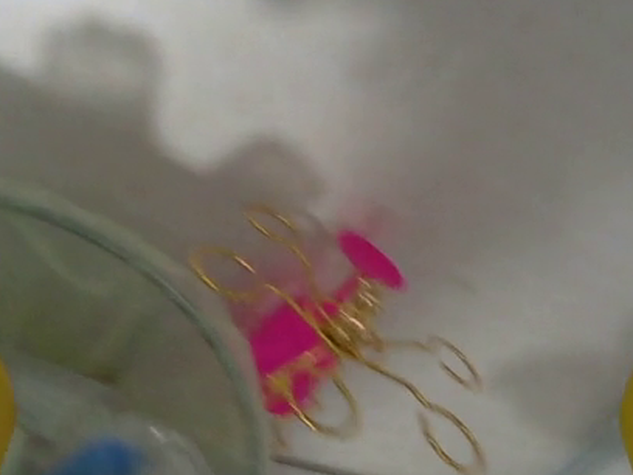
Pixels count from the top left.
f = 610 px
The distance from the camera to the spot at pixel (605, 305) is 0.726 metres.
Along the camera's viewing axis, the spot at pixel (172, 109) is 0.463 metres out.
The direct distance between the spot at pixel (484, 388) and the spot at pixel (452, 72) works out to 0.433 metres.
The camera sees the spot at pixel (387, 205) at a depth of 0.563 metres.
